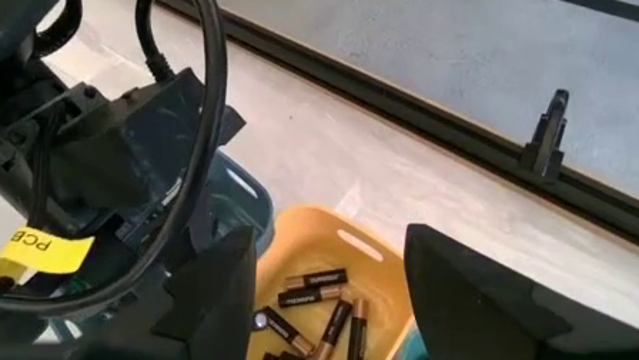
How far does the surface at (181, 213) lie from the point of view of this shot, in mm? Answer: approx. 149 millimeters
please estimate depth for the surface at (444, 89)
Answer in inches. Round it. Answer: approx. 57 inches
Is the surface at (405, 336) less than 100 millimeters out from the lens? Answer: nope
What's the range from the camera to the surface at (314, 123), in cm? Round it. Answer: approx. 40 centimeters
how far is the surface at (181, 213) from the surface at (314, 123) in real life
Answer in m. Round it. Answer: approx. 0.26 meters
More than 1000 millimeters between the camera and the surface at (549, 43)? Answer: yep
